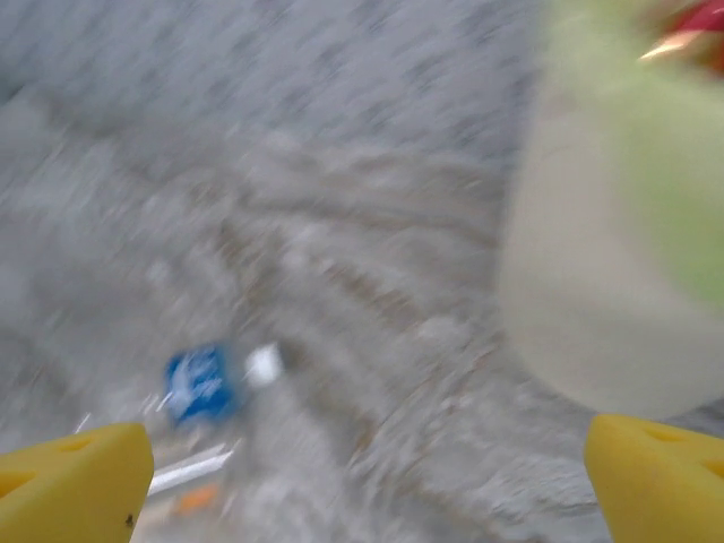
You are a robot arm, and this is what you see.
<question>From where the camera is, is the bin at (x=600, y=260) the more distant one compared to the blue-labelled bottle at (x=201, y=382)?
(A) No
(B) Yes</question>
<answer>(A) No</answer>
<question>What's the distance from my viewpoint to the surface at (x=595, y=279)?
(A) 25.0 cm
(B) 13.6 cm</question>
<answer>(A) 25.0 cm</answer>
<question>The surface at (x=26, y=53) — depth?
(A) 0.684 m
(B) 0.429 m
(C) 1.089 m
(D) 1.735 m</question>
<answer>(A) 0.684 m</answer>
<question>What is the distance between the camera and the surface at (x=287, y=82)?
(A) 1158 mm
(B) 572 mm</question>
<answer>(B) 572 mm</answer>
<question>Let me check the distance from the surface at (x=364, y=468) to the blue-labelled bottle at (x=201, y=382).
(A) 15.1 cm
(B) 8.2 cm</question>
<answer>(A) 15.1 cm</answer>
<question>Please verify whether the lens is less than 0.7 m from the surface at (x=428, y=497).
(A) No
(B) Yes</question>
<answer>(B) Yes</answer>
